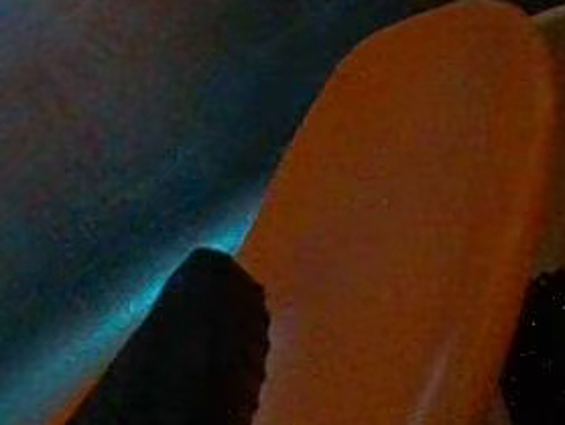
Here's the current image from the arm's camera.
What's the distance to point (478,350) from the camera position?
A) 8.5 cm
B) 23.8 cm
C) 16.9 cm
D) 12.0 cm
A)
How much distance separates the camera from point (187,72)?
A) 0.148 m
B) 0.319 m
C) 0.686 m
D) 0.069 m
B)
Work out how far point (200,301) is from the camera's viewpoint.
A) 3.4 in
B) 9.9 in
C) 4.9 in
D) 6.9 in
A)
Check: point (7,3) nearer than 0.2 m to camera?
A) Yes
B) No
B)
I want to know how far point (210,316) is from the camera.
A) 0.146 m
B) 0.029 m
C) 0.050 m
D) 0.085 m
D)
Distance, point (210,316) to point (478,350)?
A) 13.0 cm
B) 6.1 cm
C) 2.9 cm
C)
